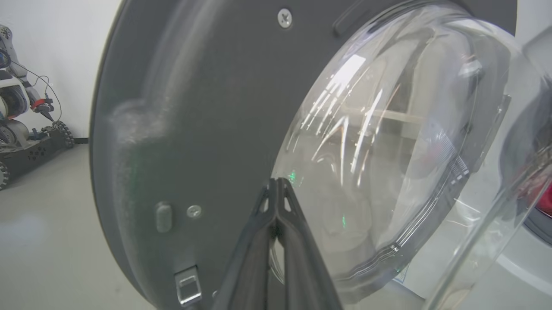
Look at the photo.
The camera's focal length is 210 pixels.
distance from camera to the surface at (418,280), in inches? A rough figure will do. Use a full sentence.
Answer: From the lens, the surface at (418,280) is about 19 inches away.
